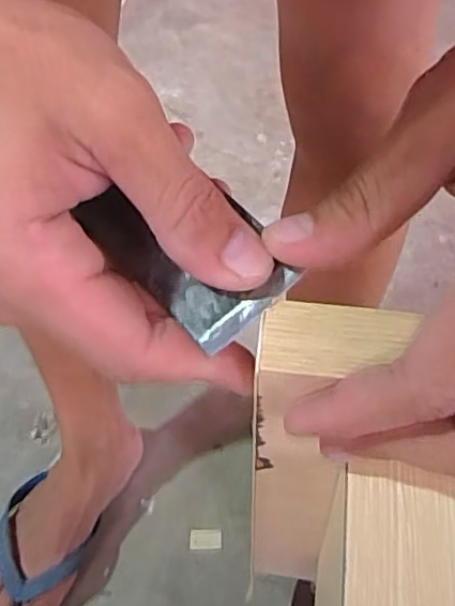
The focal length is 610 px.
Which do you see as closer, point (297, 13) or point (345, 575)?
point (345, 575)

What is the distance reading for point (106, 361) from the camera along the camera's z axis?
0.165 m

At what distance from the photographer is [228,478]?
718mm

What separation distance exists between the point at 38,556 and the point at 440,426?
0.556m

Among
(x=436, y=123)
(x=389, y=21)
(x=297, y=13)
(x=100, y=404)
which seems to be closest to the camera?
(x=436, y=123)

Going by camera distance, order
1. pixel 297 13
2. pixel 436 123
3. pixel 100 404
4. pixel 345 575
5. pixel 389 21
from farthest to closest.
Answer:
pixel 100 404 → pixel 297 13 → pixel 389 21 → pixel 345 575 → pixel 436 123

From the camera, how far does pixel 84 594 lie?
0.626 m

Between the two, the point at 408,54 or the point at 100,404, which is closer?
the point at 408,54

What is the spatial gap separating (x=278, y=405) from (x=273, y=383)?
0.011 m

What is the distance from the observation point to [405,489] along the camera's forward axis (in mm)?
192

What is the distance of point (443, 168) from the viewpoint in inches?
6.27

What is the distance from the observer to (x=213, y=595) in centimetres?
63.0

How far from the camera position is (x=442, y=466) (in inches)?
6.27

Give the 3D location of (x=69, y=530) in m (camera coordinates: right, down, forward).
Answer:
(-0.160, 0.230, 0.611)

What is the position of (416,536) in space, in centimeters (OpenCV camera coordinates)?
(5.7, 7.1, 18.4)

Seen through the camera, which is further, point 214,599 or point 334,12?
point 214,599

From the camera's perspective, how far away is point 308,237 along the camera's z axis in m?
0.173

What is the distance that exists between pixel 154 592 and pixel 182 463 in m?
0.150

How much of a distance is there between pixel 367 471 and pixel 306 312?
59 millimetres

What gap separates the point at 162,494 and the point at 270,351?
0.572 m

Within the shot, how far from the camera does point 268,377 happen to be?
176 millimetres

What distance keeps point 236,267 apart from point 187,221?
0.75 inches

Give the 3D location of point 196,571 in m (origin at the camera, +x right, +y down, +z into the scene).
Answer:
(-0.033, 0.286, 0.646)
